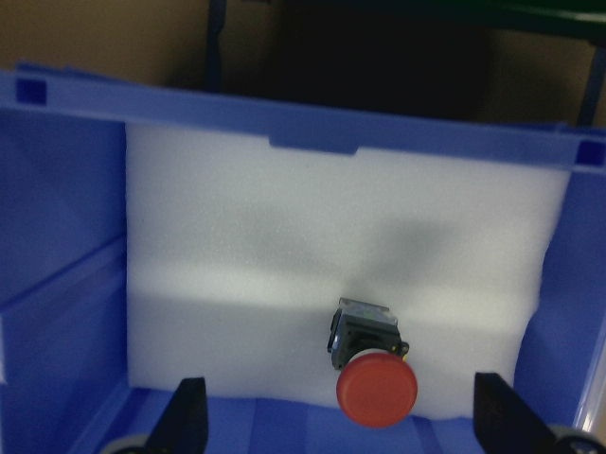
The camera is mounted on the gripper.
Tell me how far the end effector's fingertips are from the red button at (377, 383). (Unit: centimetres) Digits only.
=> 7.6
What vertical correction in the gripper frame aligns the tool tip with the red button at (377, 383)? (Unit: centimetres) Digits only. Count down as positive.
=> 3.0
